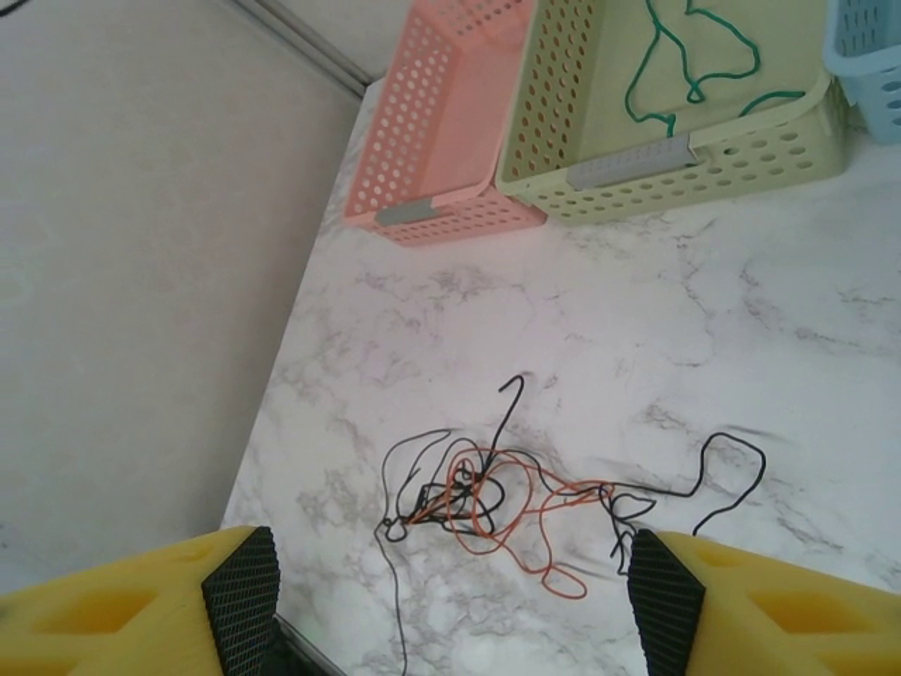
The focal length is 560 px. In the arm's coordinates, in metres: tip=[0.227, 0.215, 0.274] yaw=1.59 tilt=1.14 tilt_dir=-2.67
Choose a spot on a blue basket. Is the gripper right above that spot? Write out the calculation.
Blue basket: pixel (846, 48)
Going straight down, the gripper lands at: (838, 613)
Offset right in the image ~ 0.093 m
Offset up in the image ~ 0.242 m
Image right, in the arm's axes = (cos(yaw), sin(yaw)) = (cos(1.59), sin(1.59)) = (-0.019, 1.000)
Image up, in the arm's axes = (-sin(yaw), cos(yaw)) = (-1.000, -0.019)
Move = offset right * image right + offset up * image up = 0.093 * (-0.019, 1.000) + 0.242 * (-1.000, -0.019) = (-0.244, 0.088) m
New position = tip + move = (0.227, 0.215) + (-0.244, 0.088) = (-0.017, 0.303) m
Length of the move = sqrt((-0.244)**2 + 0.088**2) = 0.259 m
Lined up (within 0.02 m)? 0.259 >= 0.02, so no
